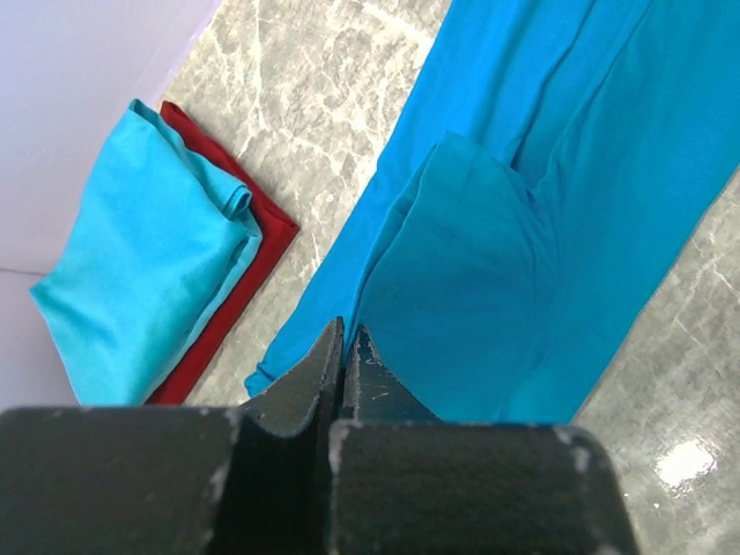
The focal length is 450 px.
<question>Please report the distance between the lens and the point at (x=297, y=352). Reply in plain English.</question>
<answer>Its depth is about 14.9 inches.</answer>
<question>What distance is the point at (x=304, y=21) from the camera at? Reply in plain English.</question>
<answer>Somewhere near 16.7 inches.</answer>
<question>Which would the camera see as farther away: the point at (x=698, y=124) or the point at (x=126, y=74)? Reply in plain English.</question>
<answer>The more distant is the point at (x=126, y=74).</answer>
<question>Report the depth value at the point at (x=602, y=348). Reply in plain English.</question>
<answer>Close to 10.9 inches.</answer>
<question>How far is it from the point at (x=304, y=21) over to the point at (x=126, y=74)? Reply in plain English.</question>
<answer>It comes to 8.6 inches.</answer>
<question>How far would I have to move to get from the point at (x=602, y=348) to the point at (x=698, y=124) in a straight line? Reply in plain English.</question>
<answer>The distance is about 5.7 inches.</answer>
<question>Can you tell how far the point at (x=727, y=268) is from the camera? Reply in plain English.</question>
<answer>Around 10.0 inches.</answer>
